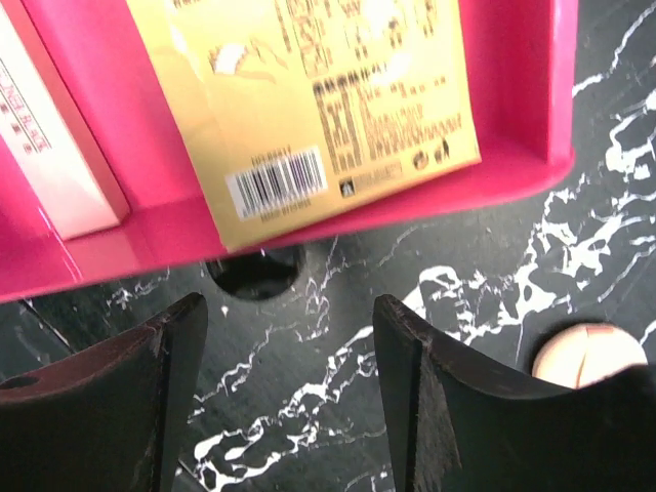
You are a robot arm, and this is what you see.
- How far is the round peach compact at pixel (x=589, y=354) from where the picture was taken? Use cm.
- Roughly 24.0 centimeters
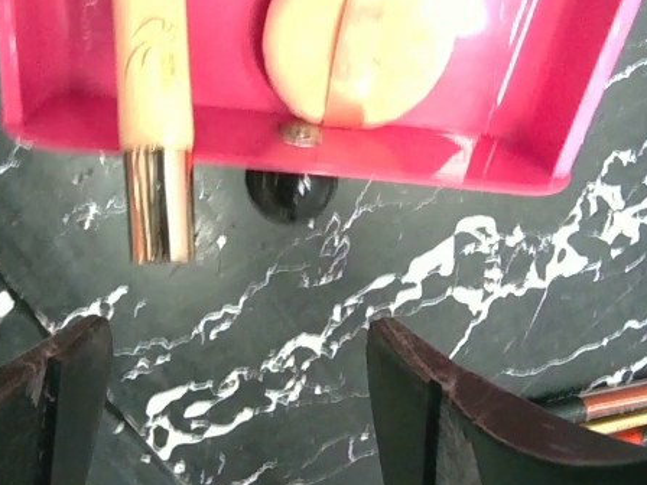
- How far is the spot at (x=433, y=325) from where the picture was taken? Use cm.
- Roughly 33.4 centimeters
